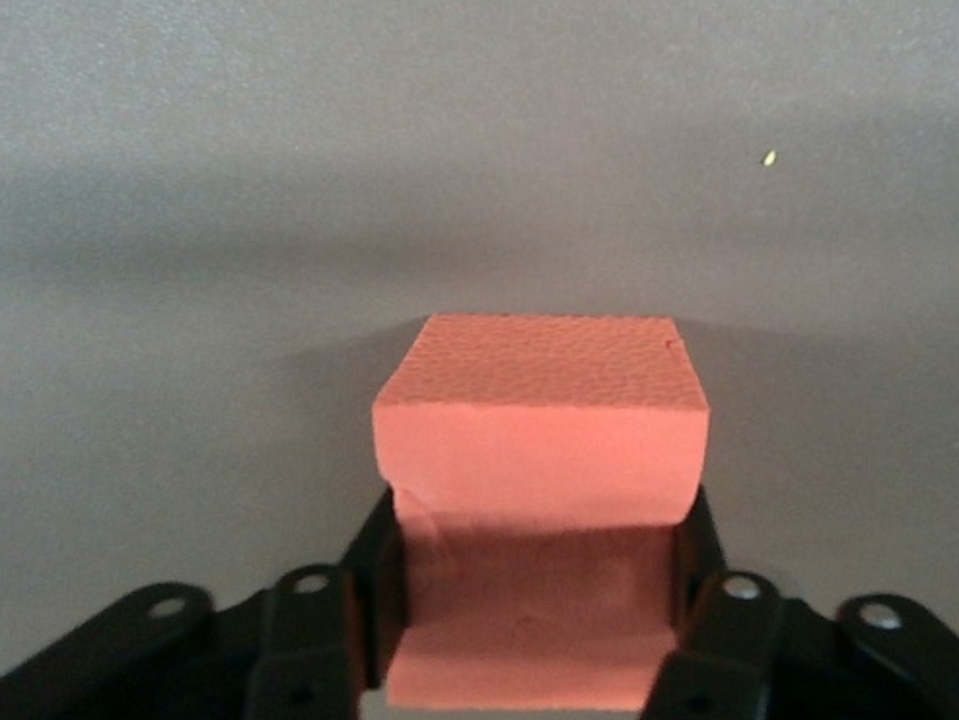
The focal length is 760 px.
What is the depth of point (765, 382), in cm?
18.7
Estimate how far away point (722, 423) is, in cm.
18.9
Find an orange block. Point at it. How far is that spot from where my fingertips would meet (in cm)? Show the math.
Where the fingertips would meet: at (546, 548), depth ~ 16.4 cm
Orange block: at (541, 440), depth ~ 13.1 cm
Ahead = object depth - fingertip depth = 13.1 - 16.4 = -3.3 cm
Right of the fingertips ~ 0.1 cm
Down from the fingertips ~ -3.1 cm
Distance = sqrt(ahead**2 + right**2 + down**2) = sqrt((-3.3)**2 + 0.1**2 + (-3.1)**2) = 4.5 cm
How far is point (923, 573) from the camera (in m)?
0.20
